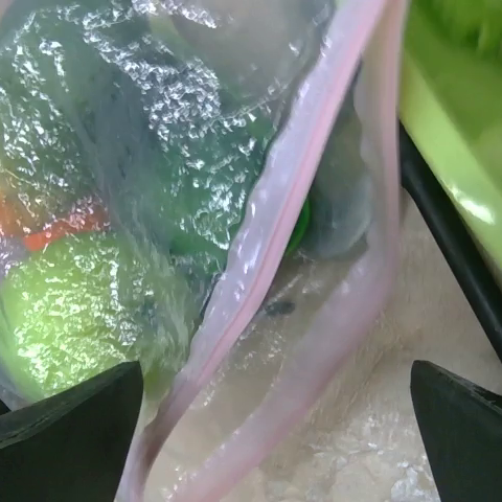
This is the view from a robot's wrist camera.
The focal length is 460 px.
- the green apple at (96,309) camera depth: 17.8 centimeters.
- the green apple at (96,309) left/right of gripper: Left.
